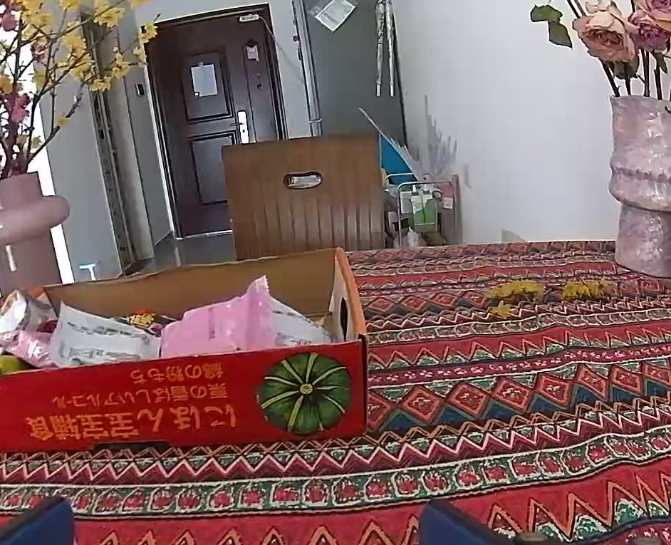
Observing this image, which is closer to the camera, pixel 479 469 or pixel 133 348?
pixel 479 469

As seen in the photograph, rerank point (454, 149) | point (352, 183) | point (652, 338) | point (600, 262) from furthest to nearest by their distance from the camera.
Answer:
point (454, 149)
point (352, 183)
point (600, 262)
point (652, 338)

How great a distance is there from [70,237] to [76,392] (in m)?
2.84

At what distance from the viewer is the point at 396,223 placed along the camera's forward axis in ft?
6.79

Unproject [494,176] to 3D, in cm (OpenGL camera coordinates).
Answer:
(52.9, 33.1, -169.1)

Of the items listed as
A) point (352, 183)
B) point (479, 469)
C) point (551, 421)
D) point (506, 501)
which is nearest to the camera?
point (506, 501)

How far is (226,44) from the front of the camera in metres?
4.47

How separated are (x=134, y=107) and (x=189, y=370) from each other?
13.904ft

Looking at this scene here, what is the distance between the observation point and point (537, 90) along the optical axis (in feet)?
4.17

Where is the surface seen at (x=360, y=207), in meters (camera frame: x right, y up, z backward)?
(0.063, 0.161, -1.310)

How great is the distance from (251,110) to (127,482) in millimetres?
4719

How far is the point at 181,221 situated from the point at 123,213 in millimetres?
1168

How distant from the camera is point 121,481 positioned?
291mm

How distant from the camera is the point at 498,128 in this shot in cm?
161.0

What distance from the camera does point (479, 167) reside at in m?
1.83

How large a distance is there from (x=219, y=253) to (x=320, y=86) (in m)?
1.61

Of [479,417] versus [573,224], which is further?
[573,224]

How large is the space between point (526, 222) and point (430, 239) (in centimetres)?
66.6

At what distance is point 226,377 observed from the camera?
0.31 meters

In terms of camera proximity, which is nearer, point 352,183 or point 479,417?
point 479,417

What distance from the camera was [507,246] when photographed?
0.79 meters

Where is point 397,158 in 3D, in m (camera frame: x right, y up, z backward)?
(0.308, 0.555, -2.524)

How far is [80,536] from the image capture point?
242mm
